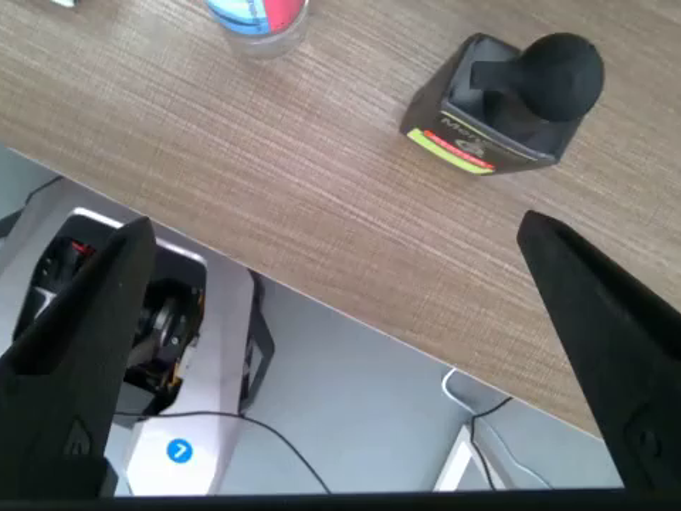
1. Tell me if pixel column 627, row 416 is beyond 70 mm from the camera.
Yes
2. Find the depth of pixel column 308, row 57. Reply in plain English.
I'd say 297 mm.
3. What's the depth to pixel column 673, row 290? Reply in plain English.
The camera is 342 mm from pixel column 673, row 290.
4. How far is pixel column 95, row 317 from where the picture was taken? Reply in plain English.
Depth: 87 mm.
